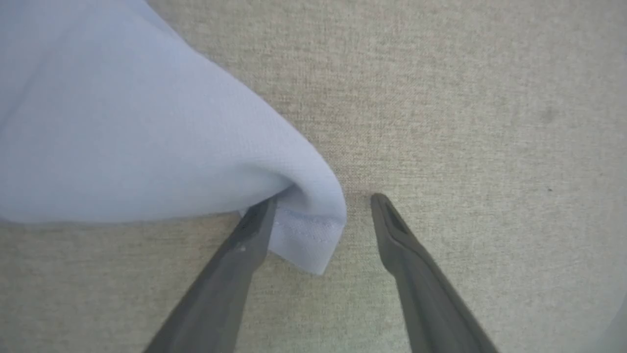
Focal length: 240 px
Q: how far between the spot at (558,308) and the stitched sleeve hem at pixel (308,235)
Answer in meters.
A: Estimated: 0.165 m.
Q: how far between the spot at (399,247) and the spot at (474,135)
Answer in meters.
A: Estimated: 0.073 m.
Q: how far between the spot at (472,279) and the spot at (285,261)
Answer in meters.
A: Estimated: 0.096 m.
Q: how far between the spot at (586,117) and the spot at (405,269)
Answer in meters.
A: Estimated: 0.151 m.
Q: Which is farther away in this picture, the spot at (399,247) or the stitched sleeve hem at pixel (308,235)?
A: The more distant is the stitched sleeve hem at pixel (308,235).
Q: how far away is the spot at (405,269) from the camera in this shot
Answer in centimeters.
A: The depth is 7.3 cm.
